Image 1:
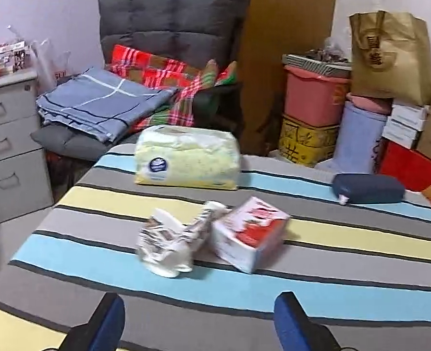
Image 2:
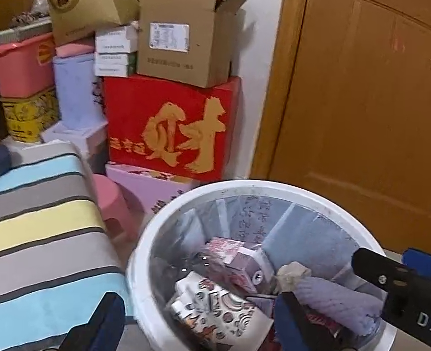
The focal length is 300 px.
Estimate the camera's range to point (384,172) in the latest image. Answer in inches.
I'd say 33.9 inches.

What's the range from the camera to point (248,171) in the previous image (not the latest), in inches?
17.5 inches or so.

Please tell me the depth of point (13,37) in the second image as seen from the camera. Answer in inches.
The camera is 26.7 inches from point (13,37) in the second image.

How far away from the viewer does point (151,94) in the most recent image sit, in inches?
Approximately 32.1 inches.

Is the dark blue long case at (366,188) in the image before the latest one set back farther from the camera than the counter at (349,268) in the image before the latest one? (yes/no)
Yes.

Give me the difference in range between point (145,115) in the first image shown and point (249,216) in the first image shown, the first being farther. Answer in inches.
I'd say 15.2 inches.

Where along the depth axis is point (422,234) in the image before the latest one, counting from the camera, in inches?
That's 13.8 inches.

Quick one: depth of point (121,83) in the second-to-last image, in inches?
32.4 inches from the camera.

